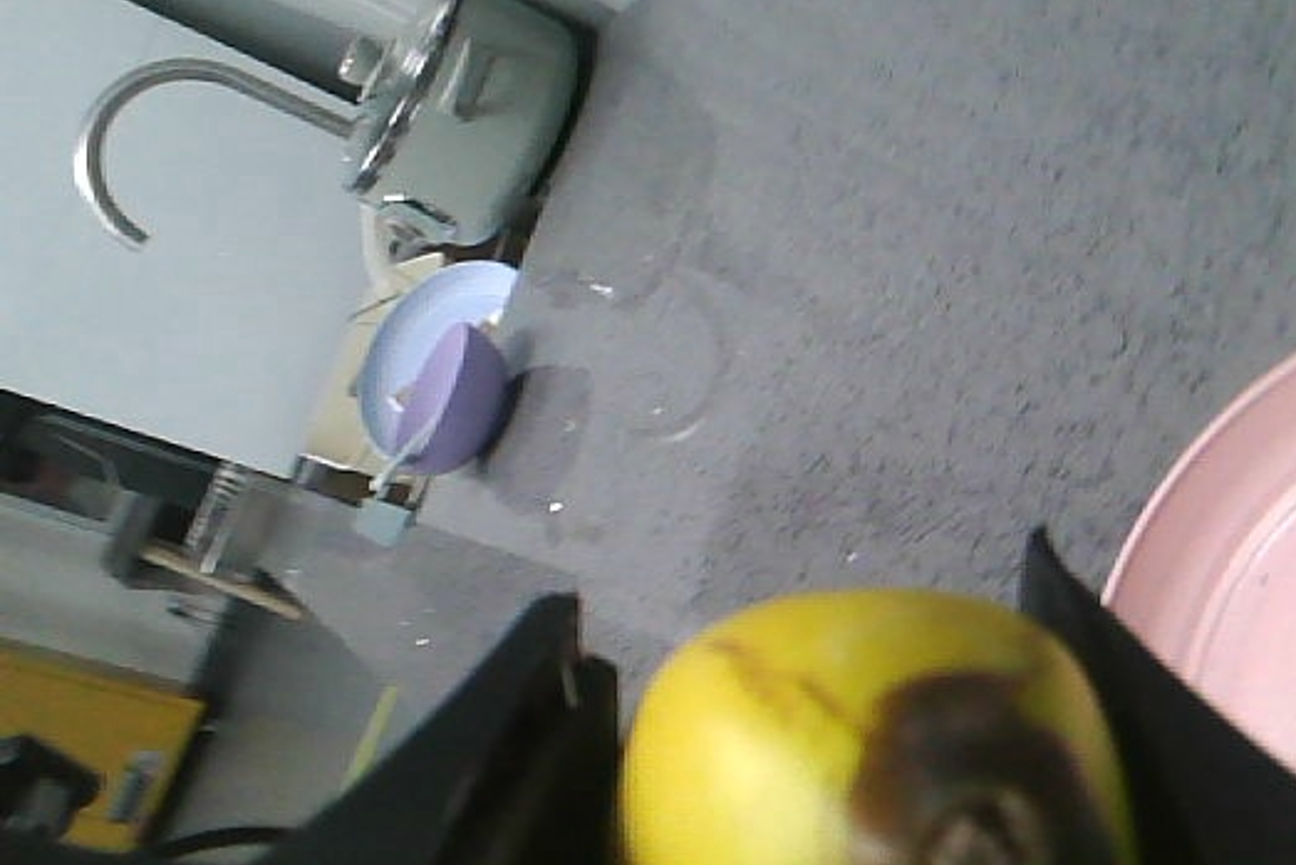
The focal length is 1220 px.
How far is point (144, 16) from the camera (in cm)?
149.1
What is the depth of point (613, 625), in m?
0.67
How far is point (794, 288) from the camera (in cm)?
65.4
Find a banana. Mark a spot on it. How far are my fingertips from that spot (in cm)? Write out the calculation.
Where the fingertips would meet: at (816, 680), depth ≈ 11.7 cm
Banana: at (873, 777), depth ≈ 7.4 cm
Forward = object depth - fingertip depth = 7.4 - 11.7 = -4.3 cm
Right of the fingertips ≈ 0.2 cm
Down from the fingertips ≈ -0.6 cm
Distance = sqrt(forward^2 + right^2 + down^2) = sqrt((-4.3)^2 + 0.2^2 + (-0.6)^2) = 4.3 cm
